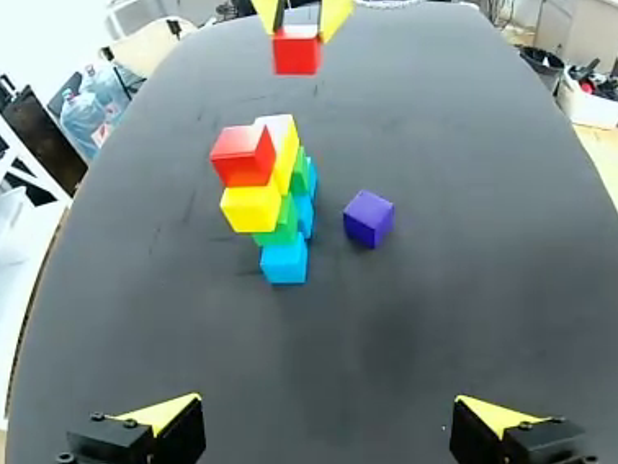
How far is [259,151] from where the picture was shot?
0.207 meters

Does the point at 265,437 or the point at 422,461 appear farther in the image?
the point at 265,437

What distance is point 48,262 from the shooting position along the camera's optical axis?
357 millimetres

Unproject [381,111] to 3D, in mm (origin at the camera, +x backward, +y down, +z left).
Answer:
(-392, -147, -85)

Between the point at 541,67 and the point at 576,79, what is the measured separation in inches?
10.19

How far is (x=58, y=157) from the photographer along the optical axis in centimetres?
161.3

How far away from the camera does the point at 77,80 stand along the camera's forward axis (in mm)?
1771

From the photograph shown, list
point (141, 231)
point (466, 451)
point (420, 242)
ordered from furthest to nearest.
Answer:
1. point (141, 231)
2. point (420, 242)
3. point (466, 451)

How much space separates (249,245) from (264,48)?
42.9 cm

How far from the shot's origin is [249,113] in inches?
17.03

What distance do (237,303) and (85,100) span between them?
6.672ft

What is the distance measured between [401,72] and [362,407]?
0.428 m

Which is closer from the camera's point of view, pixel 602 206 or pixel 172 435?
pixel 172 435

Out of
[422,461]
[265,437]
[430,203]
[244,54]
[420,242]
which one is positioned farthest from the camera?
[244,54]

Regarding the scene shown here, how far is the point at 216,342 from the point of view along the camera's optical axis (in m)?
0.260

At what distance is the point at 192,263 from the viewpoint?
1.014 feet

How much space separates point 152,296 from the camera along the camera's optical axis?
0.296 m

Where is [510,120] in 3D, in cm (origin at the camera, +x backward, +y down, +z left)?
(-35.8, -14.7, -24.5)

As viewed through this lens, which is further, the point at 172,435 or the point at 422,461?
the point at 422,461

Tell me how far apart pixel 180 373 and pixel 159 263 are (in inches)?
4.54

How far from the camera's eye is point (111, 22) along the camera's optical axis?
7.113ft

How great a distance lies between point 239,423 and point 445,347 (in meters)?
0.162

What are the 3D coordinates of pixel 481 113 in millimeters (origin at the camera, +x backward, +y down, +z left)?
(-370, -152, -208)
